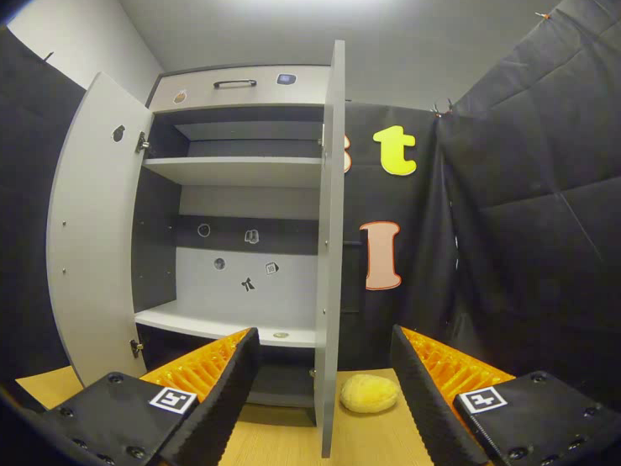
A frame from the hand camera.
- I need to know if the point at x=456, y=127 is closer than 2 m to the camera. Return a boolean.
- true
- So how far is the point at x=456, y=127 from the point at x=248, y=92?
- 0.924 m
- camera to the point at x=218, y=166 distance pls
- 0.625 m
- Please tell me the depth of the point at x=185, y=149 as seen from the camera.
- 0.799 m
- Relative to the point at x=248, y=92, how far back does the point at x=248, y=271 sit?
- 0.234 m
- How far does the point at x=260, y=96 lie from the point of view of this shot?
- 0.589 m
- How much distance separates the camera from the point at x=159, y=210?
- 0.694 m
